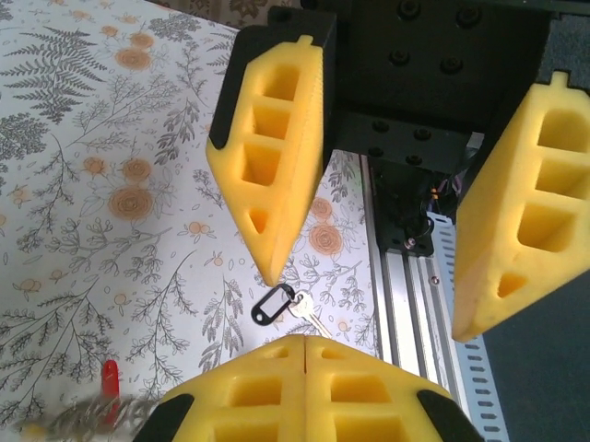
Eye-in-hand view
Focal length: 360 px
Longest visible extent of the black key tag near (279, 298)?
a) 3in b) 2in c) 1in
b
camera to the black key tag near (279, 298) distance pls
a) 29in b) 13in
b
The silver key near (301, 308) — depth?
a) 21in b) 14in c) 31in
b
